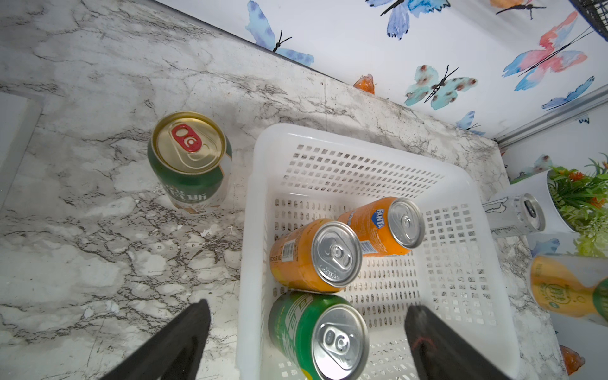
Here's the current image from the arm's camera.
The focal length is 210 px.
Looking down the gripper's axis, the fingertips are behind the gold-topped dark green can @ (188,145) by 10.8 cm.
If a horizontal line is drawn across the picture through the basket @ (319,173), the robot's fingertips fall below it.
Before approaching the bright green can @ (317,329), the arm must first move 0.8 cm to the right and 7.6 cm down.
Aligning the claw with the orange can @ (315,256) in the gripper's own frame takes 0.7 cm to the right and 3.9 cm down.
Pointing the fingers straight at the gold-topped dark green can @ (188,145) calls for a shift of 9.5 cm to the left and 4.3 cm up.
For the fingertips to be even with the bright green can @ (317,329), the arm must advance 4.2 cm.
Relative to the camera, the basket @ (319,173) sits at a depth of 29.0 cm.
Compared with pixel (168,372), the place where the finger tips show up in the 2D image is higher.
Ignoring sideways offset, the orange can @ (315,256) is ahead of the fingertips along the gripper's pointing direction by 7.7 cm.
